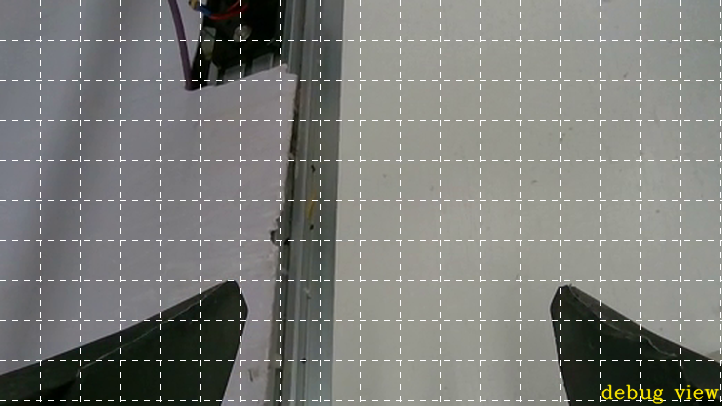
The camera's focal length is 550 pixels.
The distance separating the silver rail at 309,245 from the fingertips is 242 millimetres.
